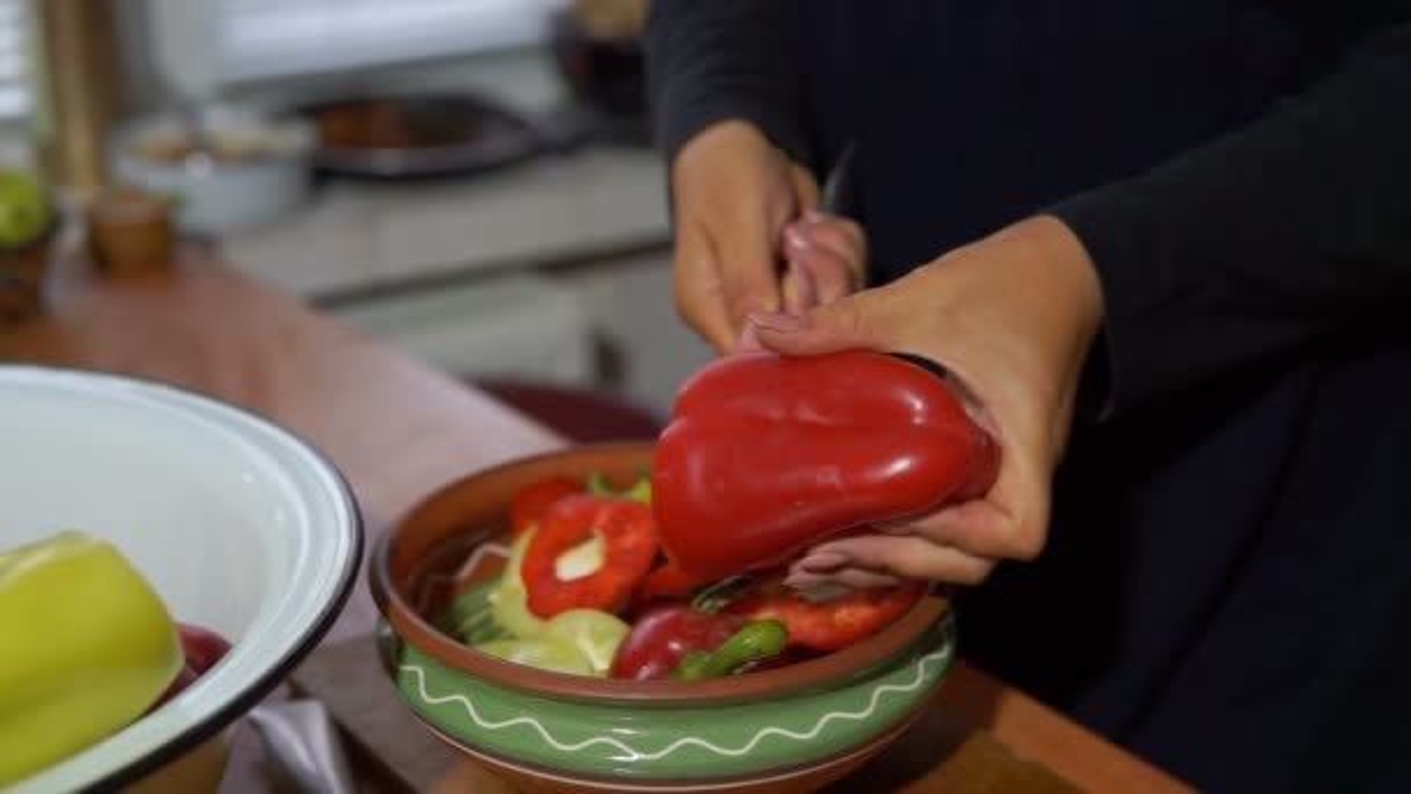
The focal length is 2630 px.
the terracotta bowl rim at (620, 688) depth: 80.4cm
the red bell pepper at (806, 453) depth: 84.7cm
the small jar at (131, 231) depth: 151.2cm
the surface at (560, 175) depth: 212.7cm
the surface at (1300, 265) depth: 94.8cm
the surface at (753, 465) depth: 84.9cm
